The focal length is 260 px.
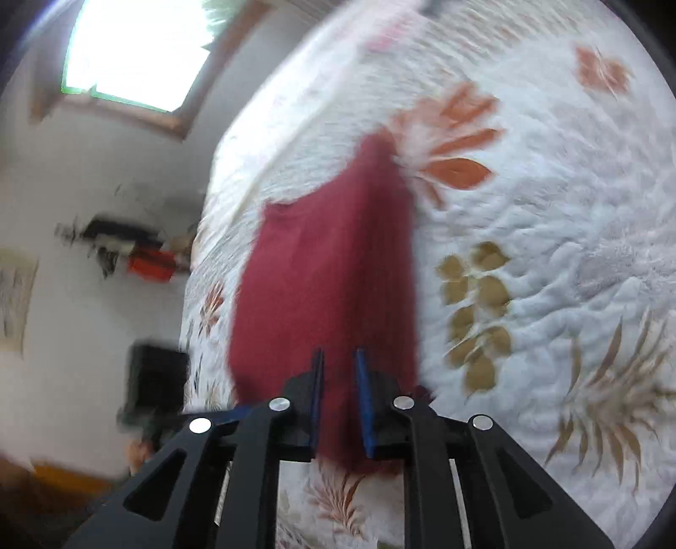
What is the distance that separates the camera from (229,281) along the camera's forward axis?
45.9cm

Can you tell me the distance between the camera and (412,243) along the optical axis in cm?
17.4

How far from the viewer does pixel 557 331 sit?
0.288 ft

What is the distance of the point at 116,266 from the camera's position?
5.564ft

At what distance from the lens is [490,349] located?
0.11 meters

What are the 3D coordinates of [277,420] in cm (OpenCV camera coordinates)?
(-1.9, 4.1, 7.2)

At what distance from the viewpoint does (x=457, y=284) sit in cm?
13.9

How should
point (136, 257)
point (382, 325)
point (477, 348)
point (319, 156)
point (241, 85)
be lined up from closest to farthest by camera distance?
1. point (477, 348)
2. point (382, 325)
3. point (319, 156)
4. point (241, 85)
5. point (136, 257)

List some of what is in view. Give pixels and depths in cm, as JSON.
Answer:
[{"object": "dark shelf clutter", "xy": [123, 245], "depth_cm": 153.7}]

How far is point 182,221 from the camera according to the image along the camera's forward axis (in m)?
2.38

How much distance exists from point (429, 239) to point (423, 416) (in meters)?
0.12

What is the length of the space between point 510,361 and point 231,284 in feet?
1.46

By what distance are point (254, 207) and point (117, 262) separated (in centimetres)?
221.7

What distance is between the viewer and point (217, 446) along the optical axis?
62 millimetres

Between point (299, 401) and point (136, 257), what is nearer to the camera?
point (299, 401)

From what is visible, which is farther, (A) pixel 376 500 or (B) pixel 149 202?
(B) pixel 149 202

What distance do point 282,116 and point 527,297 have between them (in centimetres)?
66.6

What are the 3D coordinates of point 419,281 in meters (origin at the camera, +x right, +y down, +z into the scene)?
(0.052, -0.004, 0.162)
